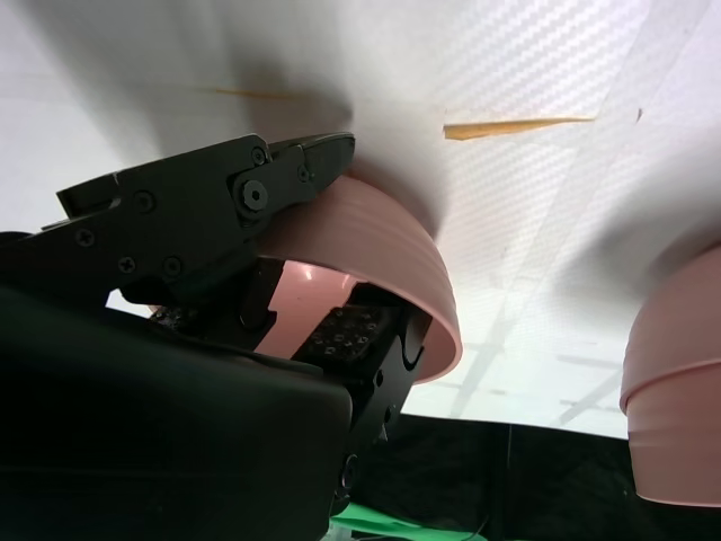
camera-to-spot at 52,26 distance - 13.8 centimeters
camera-to-spot at 626,131 distance - 14.2 centimeters
camera-to-spot at 225,223 distance - 9.1 centimeters
